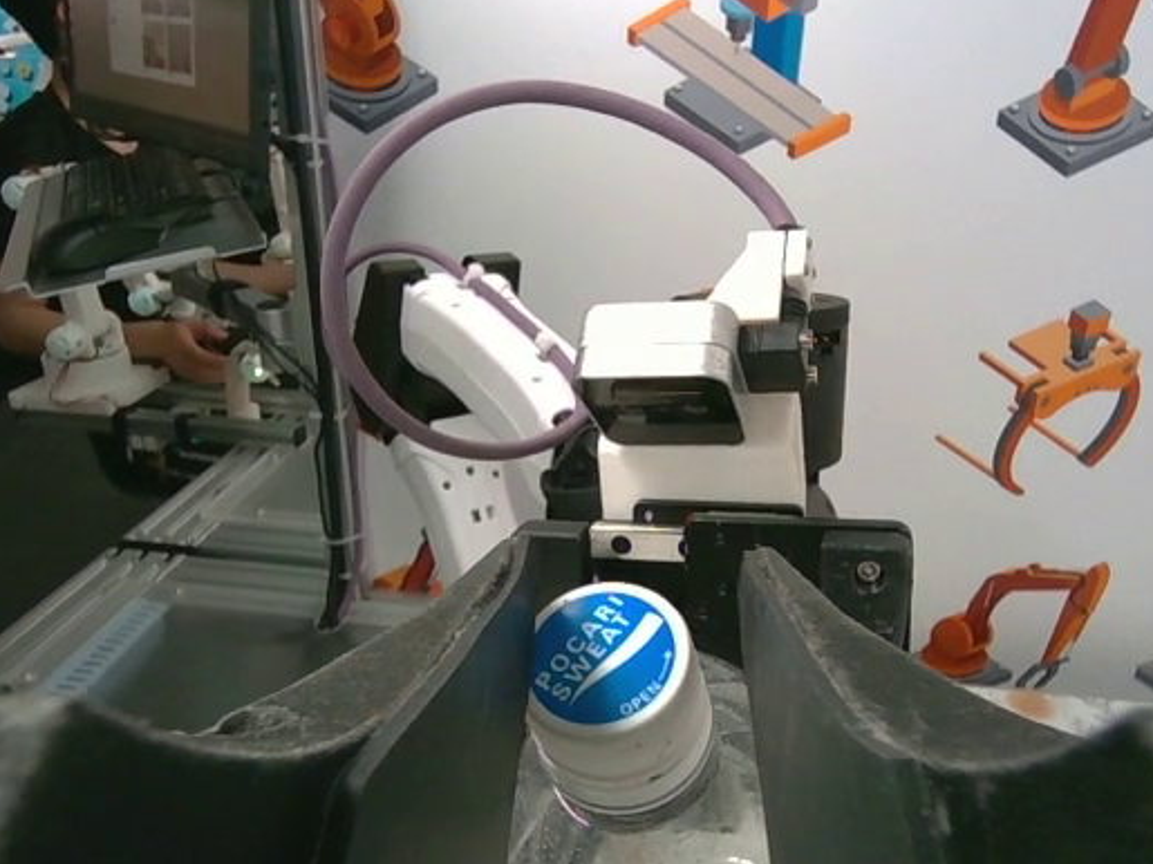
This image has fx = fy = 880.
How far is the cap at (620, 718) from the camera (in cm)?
14.2
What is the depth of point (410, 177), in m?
0.756
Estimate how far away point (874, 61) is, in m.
0.682
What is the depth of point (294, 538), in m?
1.016
